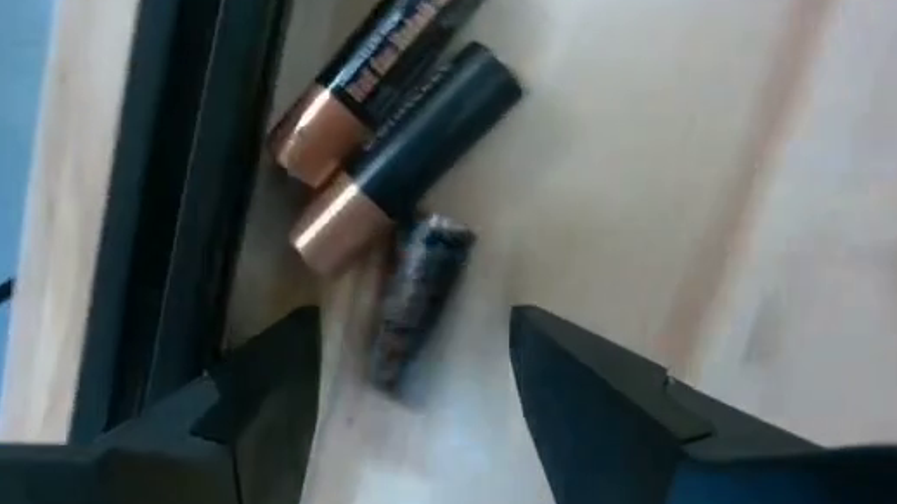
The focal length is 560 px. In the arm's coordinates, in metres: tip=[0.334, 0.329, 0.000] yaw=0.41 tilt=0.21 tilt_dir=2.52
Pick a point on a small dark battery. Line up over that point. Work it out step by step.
Small dark battery: at (411, 293)
Spot straight below the gripper: (426, 333)
Error right in the image ≈ -0.003 m
Error up in the image ≈ 0.009 m
Image right, in the arm's axes = (cos(yaw), sin(yaw)) = (cos(0.41), sin(0.41)) = (0.917, 0.399)
Image up, in the arm's axes = (-sin(yaw), cos(yaw)) = (-0.399, 0.917)
Move = error right * image right + error up * image up = -0.003 * (0.917, 0.399) + 0.009 * (-0.399, 0.917) = (-0.006, 0.007) m
Goal = tip + move = (0.334, 0.329) + (-0.006, 0.007) = (0.328, 0.336) m
Distance to move = sqrt((-0.006)^2 + 0.007^2) = 0.009 m
Already lined up (within 0.02 m)? 0.009 < 0.02, so yes
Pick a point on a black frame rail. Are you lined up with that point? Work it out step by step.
Black frame rail: at (200, 144)
Spot straight below the gripper: (426, 333)
Error right in the image ≈ -0.039 m
Error up in the image ≈ 0.036 m
Image right, in the arm's axes = (cos(yaw), sin(yaw)) = (cos(0.41), sin(0.41)) = (0.917, 0.399)
Image up, in the arm's axes = (-sin(yaw), cos(yaw)) = (-0.399, 0.917)
Move = error right * image right + error up * image up = -0.039 * (0.917, 0.399) + 0.036 * (-0.399, 0.917) = (-0.050, 0.017) m
Goal = tip + move = (0.334, 0.329) + (-0.050, 0.017) = (0.284, 0.346) m
Distance to move = sqrt((-0.050)^2 + 0.017^2) = 0.053 m
Lined up (within 0.02 m)? 0.053 >= 0.02, so no
